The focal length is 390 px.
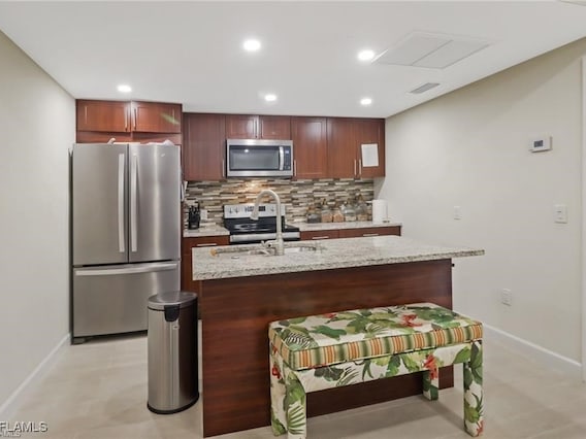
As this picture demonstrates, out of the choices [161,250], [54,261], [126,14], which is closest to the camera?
[126,14]

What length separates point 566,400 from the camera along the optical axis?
2.32 meters

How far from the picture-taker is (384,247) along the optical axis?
250cm

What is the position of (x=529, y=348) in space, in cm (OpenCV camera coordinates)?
(180, 99, 295)

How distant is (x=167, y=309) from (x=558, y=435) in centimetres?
220

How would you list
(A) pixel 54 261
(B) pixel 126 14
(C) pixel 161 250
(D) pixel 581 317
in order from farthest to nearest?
(C) pixel 161 250 > (A) pixel 54 261 > (D) pixel 581 317 > (B) pixel 126 14

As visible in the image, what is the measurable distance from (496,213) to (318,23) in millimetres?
2168

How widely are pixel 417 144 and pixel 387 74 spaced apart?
1.42 m

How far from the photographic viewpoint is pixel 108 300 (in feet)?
11.9

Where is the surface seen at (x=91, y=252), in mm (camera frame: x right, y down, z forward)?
(-1797, 299, 3581)

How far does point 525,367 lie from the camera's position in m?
2.78

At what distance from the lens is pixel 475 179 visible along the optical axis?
3519 millimetres

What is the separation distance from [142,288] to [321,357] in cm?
246

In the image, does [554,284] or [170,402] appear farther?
[554,284]

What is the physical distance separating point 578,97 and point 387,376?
2.23 meters

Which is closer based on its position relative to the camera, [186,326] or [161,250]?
[186,326]

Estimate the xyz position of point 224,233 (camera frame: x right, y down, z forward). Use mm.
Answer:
(-721, 147, 4189)

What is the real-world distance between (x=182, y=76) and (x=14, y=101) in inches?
44.9

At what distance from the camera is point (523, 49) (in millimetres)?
2681

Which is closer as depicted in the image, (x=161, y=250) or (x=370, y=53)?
(x=370, y=53)

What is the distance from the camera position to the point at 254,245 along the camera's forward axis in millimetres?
2678

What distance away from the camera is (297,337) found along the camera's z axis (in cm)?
186

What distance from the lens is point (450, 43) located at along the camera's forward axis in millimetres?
2506
